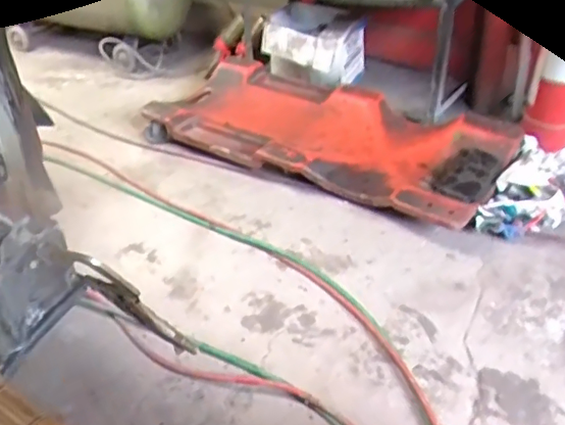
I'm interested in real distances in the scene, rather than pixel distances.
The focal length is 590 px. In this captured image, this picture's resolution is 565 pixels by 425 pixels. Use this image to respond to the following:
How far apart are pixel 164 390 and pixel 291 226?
1.726 feet

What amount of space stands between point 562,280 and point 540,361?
0.918 ft

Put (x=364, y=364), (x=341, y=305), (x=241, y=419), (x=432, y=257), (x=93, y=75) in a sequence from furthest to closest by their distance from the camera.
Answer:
1. (x=93, y=75)
2. (x=432, y=257)
3. (x=341, y=305)
4. (x=364, y=364)
5. (x=241, y=419)

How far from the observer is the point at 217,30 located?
2.245 m

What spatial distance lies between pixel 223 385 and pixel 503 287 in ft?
2.049

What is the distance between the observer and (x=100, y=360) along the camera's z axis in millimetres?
1008

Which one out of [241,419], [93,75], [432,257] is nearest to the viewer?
[241,419]

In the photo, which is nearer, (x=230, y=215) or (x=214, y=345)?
(x=214, y=345)

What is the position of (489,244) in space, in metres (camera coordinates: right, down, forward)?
(0.462, 0.072, 1.313)

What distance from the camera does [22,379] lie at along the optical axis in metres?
0.957

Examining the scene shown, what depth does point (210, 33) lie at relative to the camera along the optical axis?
224.0 cm

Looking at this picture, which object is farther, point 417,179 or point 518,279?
point 417,179

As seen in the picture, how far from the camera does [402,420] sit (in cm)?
97.1

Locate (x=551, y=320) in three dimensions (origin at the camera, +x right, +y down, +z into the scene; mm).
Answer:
(537, 215, 1173)

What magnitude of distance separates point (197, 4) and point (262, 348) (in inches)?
60.60

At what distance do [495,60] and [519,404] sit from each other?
1.058 metres

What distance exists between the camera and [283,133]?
165.6cm

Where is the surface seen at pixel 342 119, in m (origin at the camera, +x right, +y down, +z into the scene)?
(0.175, -0.273, 1.719)

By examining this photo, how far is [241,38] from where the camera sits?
205.1cm

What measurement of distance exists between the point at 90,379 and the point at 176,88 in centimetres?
125.2

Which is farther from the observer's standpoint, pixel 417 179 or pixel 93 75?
pixel 93 75

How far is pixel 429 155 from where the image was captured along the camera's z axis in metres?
1.507

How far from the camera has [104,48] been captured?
2.176m
